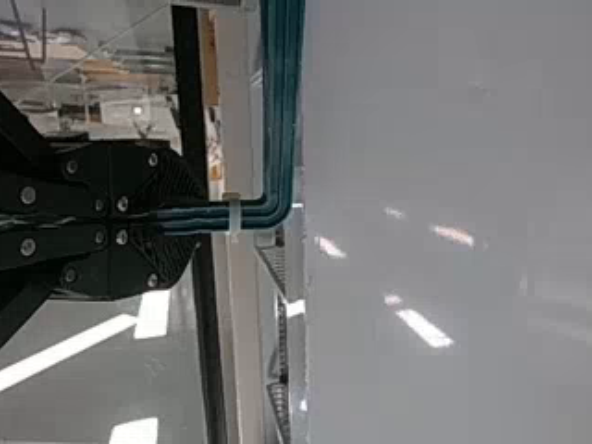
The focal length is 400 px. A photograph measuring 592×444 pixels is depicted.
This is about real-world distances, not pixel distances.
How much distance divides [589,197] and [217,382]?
739 millimetres

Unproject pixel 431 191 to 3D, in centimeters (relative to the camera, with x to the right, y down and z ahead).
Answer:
(7.4, -1.7, 21.3)

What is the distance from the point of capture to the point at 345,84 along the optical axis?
7.69 inches

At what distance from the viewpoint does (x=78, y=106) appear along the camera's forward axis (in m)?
0.727

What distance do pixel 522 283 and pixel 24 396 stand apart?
971 mm

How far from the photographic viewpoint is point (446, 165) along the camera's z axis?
21.1 cm

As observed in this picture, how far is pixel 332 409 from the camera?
0.767 feet

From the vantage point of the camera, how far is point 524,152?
21.5 centimetres

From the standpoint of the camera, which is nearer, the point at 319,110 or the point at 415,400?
the point at 319,110

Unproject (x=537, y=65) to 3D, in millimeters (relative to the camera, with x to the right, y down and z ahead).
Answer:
(131, -85, 206)

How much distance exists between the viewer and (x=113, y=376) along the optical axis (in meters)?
0.834

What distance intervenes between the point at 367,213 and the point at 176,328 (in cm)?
69.0

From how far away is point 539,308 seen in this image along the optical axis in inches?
9.38

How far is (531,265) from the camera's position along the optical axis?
231mm

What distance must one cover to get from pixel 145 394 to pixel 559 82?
88.9cm

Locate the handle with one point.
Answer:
(278, 119)

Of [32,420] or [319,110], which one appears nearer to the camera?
[319,110]

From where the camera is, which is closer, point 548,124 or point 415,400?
point 548,124
